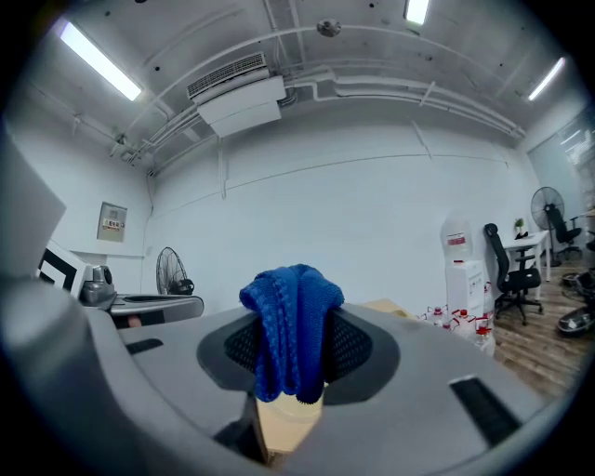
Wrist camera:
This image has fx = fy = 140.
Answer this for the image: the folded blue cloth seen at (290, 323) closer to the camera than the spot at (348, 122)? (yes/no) Yes
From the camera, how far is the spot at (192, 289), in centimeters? About 116.6 centimeters.
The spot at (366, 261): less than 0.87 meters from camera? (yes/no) No
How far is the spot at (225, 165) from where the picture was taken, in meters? Looks like 1.798 meters.
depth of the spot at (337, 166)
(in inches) Estimated at 57.9 inches.
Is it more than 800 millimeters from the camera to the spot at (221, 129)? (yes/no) Yes
